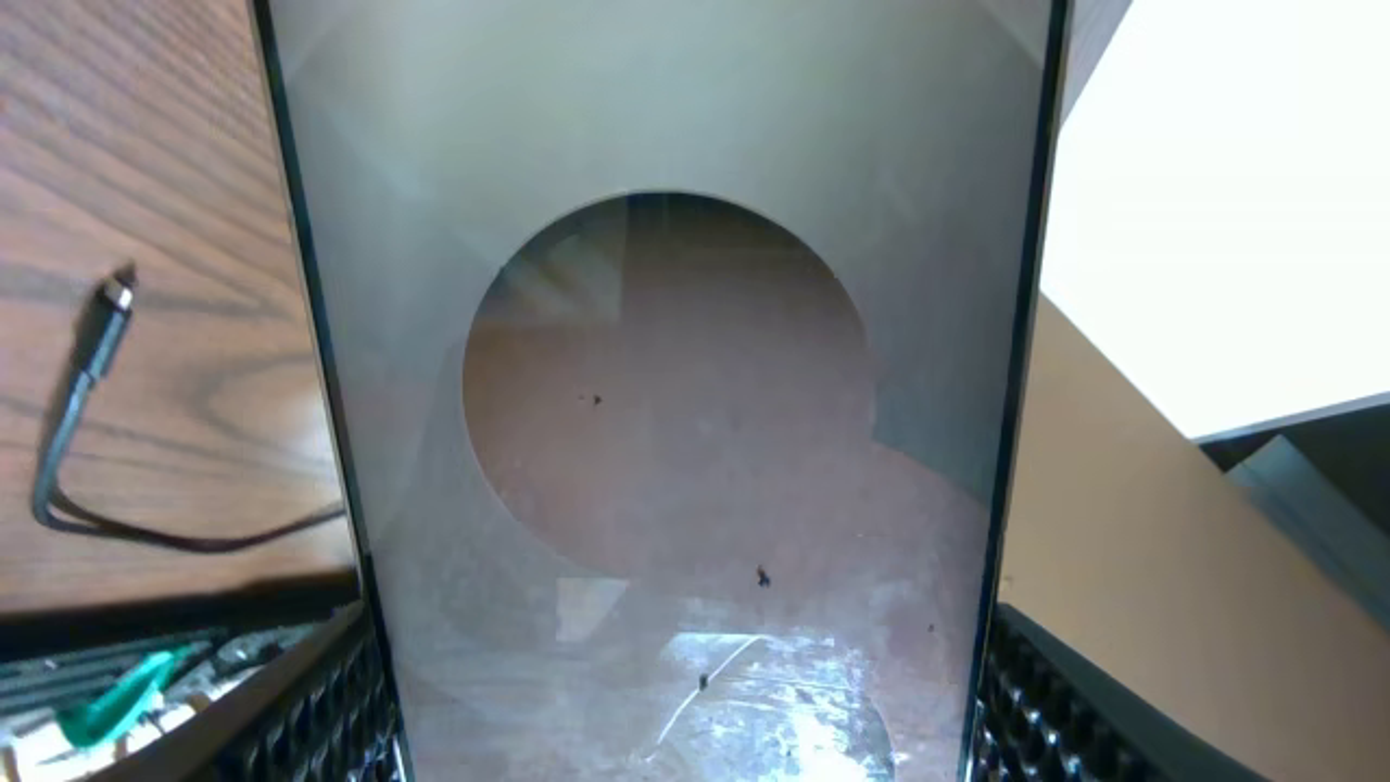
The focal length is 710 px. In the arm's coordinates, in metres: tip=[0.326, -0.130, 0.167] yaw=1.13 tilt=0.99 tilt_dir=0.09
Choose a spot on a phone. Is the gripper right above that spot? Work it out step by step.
Phone: at (667, 213)
Going straight down, the gripper lands at: (693, 641)
Gap right in the picture ≈ 0.024 m (measured in the arm's xy plane; from this camera angle, the point appears left of the landing spot)
Gap up in the picture ≈ 0.039 m
Picture right, in the arm's axes = (cos(yaw), sin(yaw)) = (cos(1.13), sin(1.13)) = (0.427, 0.904)
Picture up, in the arm's axes = (-sin(yaw), cos(yaw)) = (-0.904, 0.427)
Move = gap right × picture right + gap up × picture up = 0.024 × (0.427, 0.904) + 0.039 × (-0.904, 0.427) = (-0.025, 0.038) m
New position = tip + move = (0.326, -0.130) + (-0.025, 0.038) = (0.301, -0.092) m
Length of the move = √((-0.025)² + 0.038²) = 0.045 m
Lined up (within 0.02 m)? 0.045 ≥ 0.02, so no
